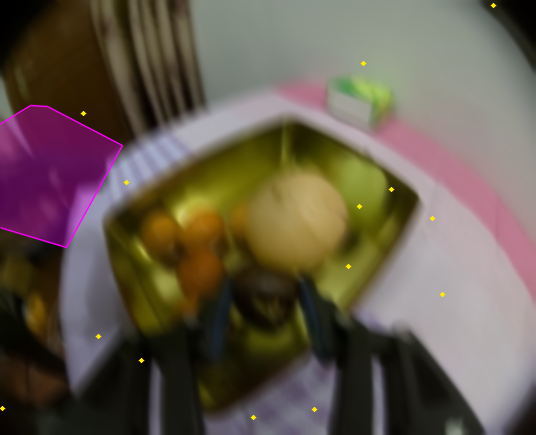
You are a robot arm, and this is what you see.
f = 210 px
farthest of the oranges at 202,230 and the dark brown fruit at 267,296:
the oranges
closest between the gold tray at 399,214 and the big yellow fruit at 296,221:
the big yellow fruit
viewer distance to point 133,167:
0.257 metres
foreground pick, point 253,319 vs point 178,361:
point 178,361
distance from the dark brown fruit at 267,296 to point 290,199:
0.051 metres
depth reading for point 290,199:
0.107 metres
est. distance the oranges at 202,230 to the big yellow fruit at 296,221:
0.085 metres
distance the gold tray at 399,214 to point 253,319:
0.175 metres
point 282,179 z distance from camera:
0.119 metres
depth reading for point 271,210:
0.109 metres
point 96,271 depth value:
0.163 metres
